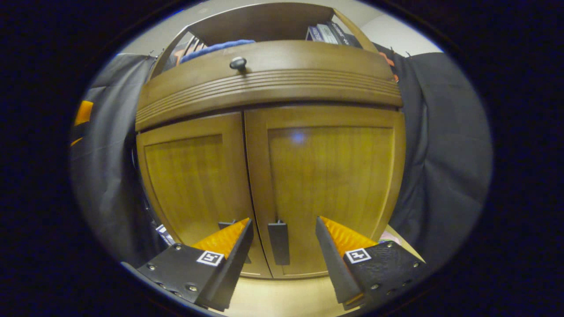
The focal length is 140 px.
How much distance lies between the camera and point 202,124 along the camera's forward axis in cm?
17.3

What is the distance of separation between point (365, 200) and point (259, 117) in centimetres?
21.8

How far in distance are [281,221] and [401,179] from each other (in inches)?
8.95

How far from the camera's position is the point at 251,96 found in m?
0.161

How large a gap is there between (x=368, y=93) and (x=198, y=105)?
243 millimetres

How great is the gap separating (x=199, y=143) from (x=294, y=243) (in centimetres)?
25.2

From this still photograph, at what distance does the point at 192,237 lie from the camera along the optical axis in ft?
0.760

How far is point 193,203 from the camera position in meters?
0.208

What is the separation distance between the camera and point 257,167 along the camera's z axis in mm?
188

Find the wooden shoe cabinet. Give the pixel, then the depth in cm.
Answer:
(273, 92), 15.9 cm

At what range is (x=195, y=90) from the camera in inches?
6.23

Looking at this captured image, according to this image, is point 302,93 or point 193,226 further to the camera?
point 193,226

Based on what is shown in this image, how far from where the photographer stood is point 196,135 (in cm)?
17.8

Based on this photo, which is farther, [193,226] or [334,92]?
[193,226]

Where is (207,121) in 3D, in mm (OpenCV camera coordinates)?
(-105, -64, 172)

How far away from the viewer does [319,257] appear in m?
0.235

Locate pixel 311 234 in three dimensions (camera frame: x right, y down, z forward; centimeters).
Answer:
(5.1, 14.6, 21.6)
